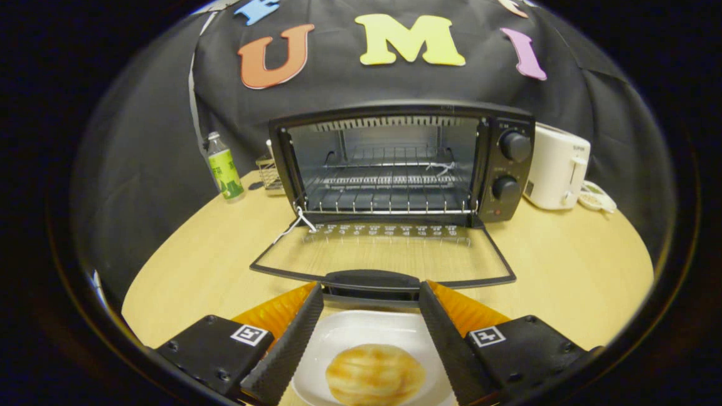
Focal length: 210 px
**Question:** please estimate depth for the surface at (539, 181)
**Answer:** I'd say 10.2 in.

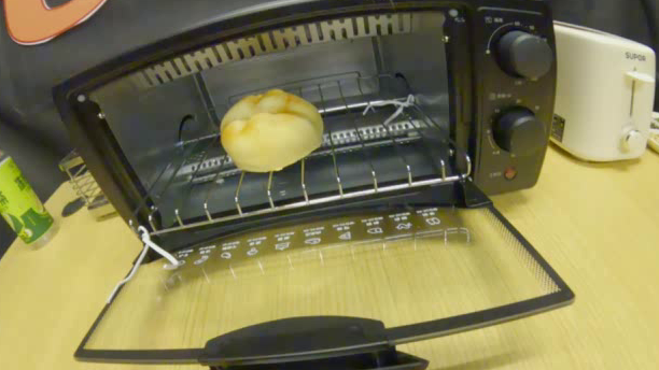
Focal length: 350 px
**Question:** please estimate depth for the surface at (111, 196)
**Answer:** I'd say 9.1 in.

